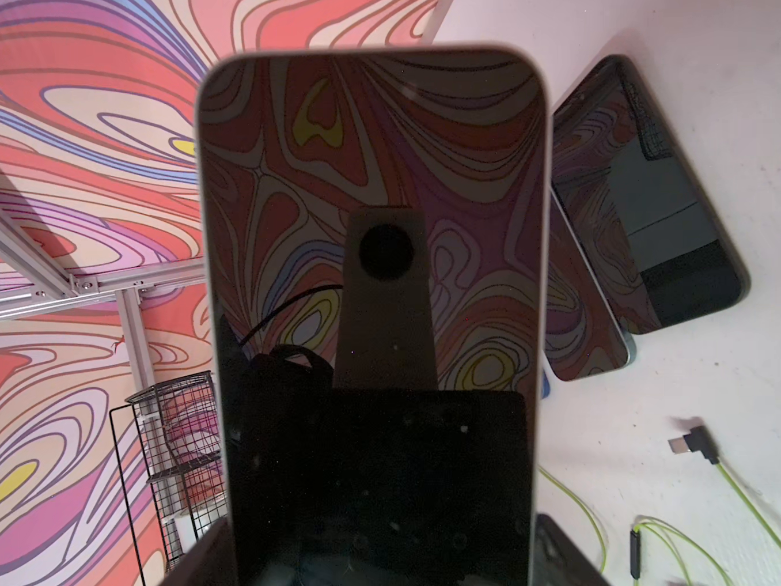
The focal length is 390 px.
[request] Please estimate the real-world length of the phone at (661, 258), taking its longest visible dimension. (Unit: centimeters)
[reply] My estimate is 15.1 centimetres.
